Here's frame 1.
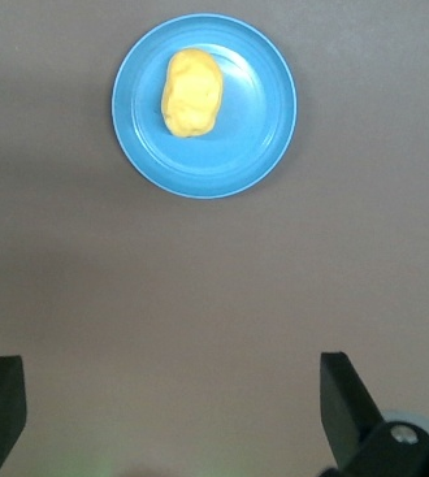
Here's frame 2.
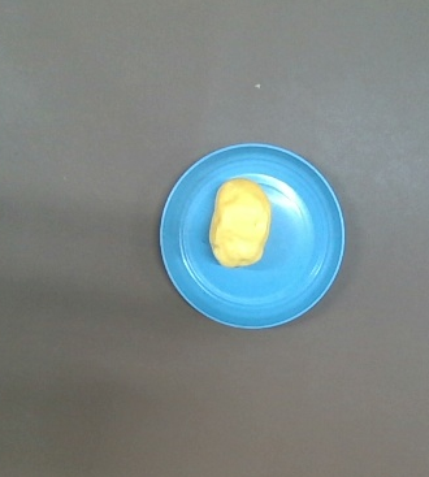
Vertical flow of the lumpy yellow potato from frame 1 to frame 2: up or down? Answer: down
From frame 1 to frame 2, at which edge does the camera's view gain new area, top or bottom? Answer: top
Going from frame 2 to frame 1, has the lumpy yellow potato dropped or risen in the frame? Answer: risen
